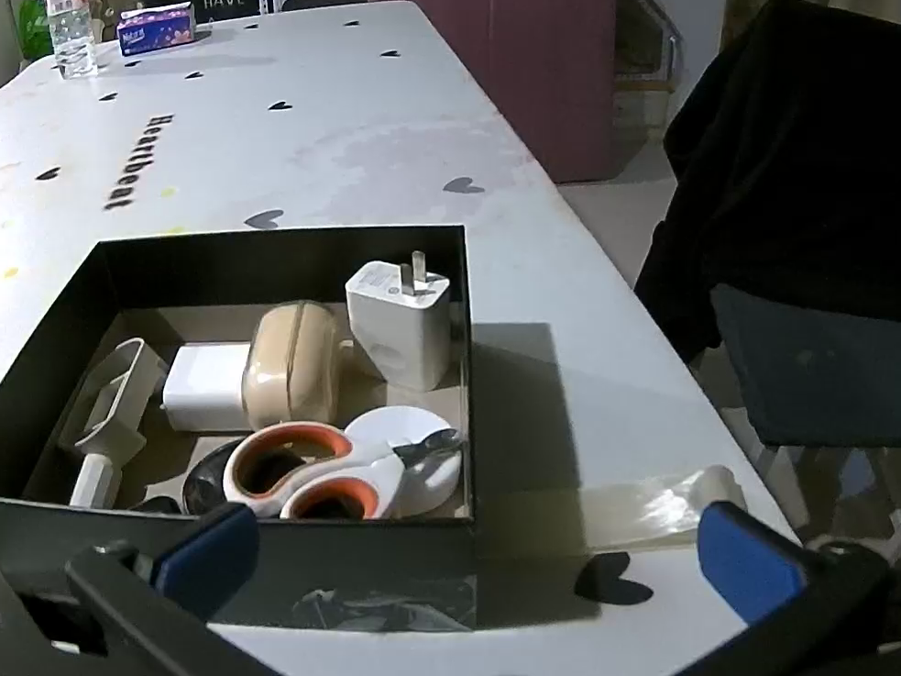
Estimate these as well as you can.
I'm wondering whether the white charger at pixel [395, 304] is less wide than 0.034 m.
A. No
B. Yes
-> A. No
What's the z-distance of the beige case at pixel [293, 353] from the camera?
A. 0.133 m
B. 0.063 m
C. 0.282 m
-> C. 0.282 m
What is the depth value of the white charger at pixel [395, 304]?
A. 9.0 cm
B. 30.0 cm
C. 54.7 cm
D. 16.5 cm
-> B. 30.0 cm
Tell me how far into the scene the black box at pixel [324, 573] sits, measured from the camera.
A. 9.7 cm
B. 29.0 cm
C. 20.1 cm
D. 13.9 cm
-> C. 20.1 cm
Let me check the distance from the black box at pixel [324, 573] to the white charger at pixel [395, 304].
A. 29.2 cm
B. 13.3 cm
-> B. 13.3 cm
